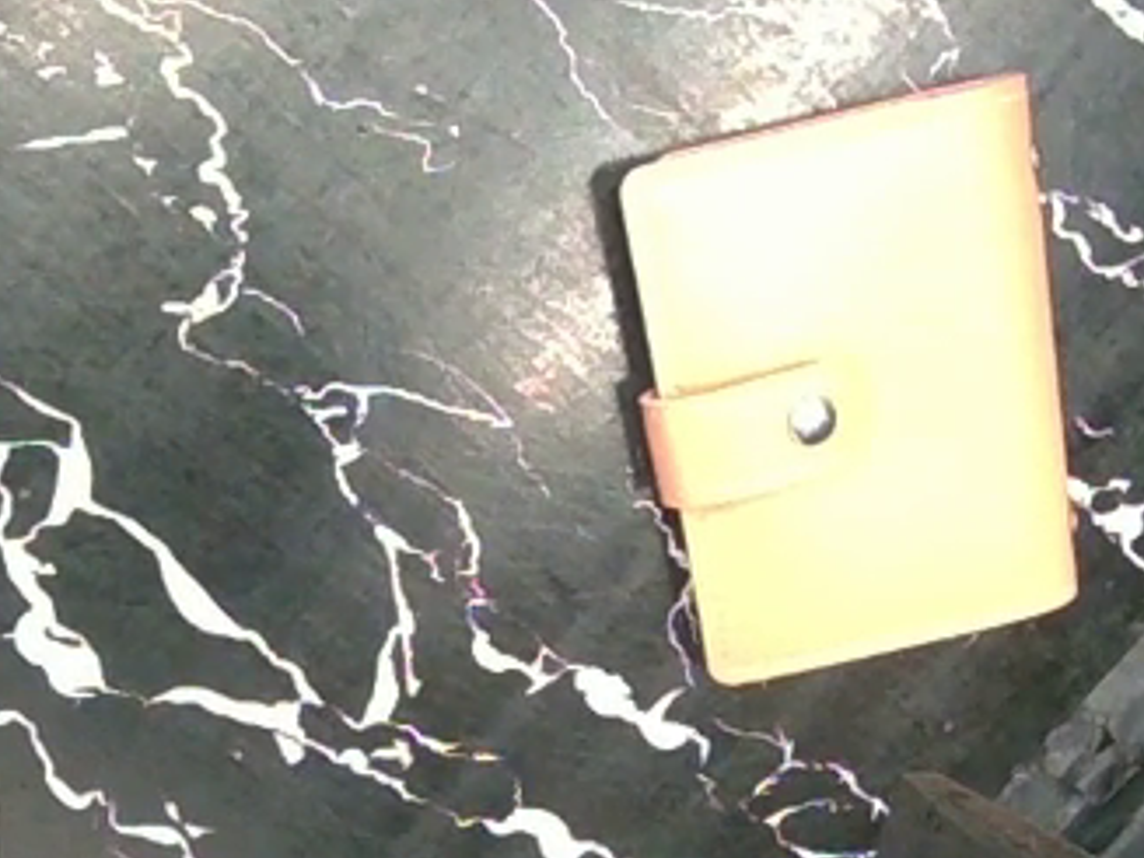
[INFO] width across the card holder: 82 mm
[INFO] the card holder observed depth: 289 mm
